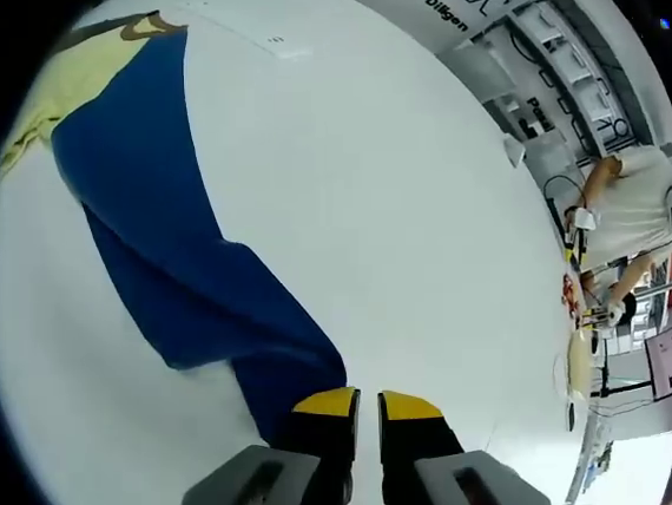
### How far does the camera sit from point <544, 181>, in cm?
127.2 centimeters.

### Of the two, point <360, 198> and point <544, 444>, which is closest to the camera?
Point <360, 198>.

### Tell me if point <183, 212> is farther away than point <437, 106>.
No.

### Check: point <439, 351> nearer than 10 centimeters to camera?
No.

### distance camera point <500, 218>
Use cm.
32.1 centimeters.

